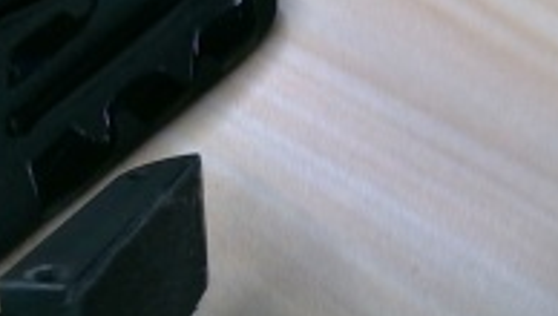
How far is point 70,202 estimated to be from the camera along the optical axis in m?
0.132

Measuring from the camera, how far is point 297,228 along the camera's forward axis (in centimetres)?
11.9

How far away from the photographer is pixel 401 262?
0.372 ft

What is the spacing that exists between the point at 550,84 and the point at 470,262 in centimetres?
4.4

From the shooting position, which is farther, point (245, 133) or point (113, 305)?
point (245, 133)

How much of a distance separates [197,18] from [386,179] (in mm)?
52

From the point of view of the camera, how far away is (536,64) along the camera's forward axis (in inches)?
5.05

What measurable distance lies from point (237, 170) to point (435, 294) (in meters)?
0.045

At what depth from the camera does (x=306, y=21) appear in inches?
5.55

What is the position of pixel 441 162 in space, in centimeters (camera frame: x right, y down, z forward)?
(3.2, 0.1, 12.1)

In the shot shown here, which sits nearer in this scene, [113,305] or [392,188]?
[113,305]

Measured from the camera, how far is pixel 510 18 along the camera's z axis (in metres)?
0.135

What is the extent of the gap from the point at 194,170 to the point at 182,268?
0.014m

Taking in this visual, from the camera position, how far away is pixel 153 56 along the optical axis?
132mm

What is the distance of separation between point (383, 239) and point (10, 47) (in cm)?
8.6

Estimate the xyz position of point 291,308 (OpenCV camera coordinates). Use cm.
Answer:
(0.3, 2.7, 11.2)

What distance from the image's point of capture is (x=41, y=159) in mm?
127

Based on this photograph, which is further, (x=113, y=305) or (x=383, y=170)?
(x=383, y=170)

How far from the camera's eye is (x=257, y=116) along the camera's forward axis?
0.131 m

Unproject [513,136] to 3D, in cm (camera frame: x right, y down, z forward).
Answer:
(4.8, -0.4, 12.1)

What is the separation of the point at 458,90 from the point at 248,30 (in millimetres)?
47
